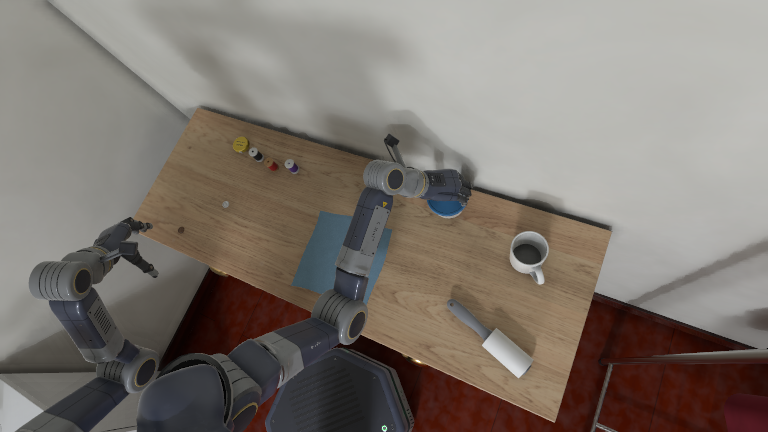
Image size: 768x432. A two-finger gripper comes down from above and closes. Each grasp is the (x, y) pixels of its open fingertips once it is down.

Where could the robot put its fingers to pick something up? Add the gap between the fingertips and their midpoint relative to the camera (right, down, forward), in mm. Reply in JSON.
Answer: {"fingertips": [[475, 338], [514, 336]], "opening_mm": 85, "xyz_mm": [250, 275, 958]}

